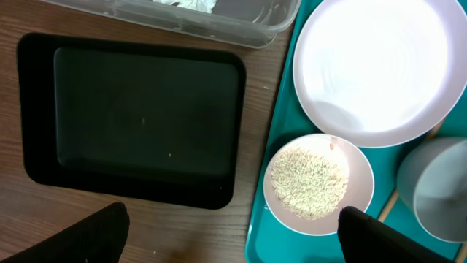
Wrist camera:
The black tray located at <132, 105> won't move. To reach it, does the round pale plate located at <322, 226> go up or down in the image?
up
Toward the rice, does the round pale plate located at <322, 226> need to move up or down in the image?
up
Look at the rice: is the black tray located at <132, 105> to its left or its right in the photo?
left
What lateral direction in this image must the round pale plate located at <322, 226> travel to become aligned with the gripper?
left
